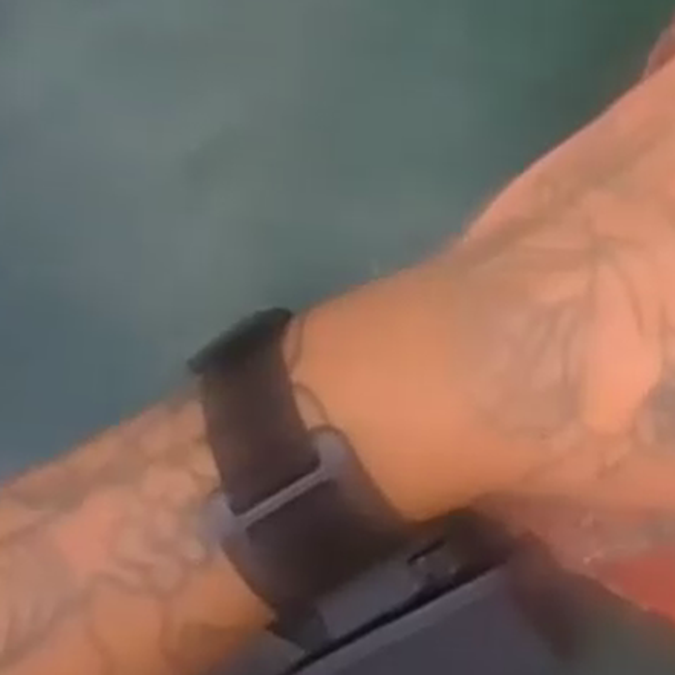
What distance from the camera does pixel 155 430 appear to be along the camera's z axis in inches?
11.08

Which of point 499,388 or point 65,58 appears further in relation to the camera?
point 65,58

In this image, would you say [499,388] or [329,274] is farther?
[329,274]

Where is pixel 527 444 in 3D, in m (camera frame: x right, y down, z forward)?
(0.041, 0.023, 0.258)

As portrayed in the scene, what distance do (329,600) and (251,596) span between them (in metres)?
0.019

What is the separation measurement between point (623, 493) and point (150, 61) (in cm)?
19.6

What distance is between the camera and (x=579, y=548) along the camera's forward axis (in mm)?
303

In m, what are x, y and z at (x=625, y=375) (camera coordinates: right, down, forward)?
(0.060, 0.008, 0.245)

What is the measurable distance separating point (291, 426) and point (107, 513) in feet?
0.150

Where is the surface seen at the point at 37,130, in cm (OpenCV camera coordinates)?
(-8.9, -6.2, 36.5)

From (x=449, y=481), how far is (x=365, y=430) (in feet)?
0.070

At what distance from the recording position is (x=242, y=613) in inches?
10.81

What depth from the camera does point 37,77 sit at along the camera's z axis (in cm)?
36.5

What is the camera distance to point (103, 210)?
0.361 metres

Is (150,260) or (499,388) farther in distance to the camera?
(150,260)

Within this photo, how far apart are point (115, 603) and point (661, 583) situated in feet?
0.432

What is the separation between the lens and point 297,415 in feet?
0.870

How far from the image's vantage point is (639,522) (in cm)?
30.1

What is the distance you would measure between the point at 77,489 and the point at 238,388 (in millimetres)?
43

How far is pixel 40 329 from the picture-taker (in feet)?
1.173

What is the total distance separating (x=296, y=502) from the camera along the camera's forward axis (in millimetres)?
263
